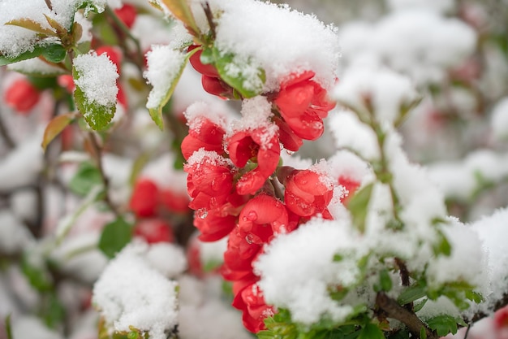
**Question:** For a two-finger grasp, how wide is the flower cluster at (255,178), in cm? Round it. Leave out the unit.
**Answer:** 7

**Question:** Estimate how far the flower cluster at (255,178) lies from the green leaf with snow at (157,85) in the physical scene. Report lengths in cm. Round it. Leave out the unit.
**Answer:** 6

**Question:** 3 centimeters of clearance, enough for the clump of white snow at (161,71)?
**Answer:** Yes

**Question:** What's the span of the flower cluster at (255,178) along its longest direction, in cm? Round it. Leave out the unit.
**Answer:** 12

**Question:** Tell me if the green leaf with snow at (157,85) is wider than 3 centimeters.
**Answer:** No

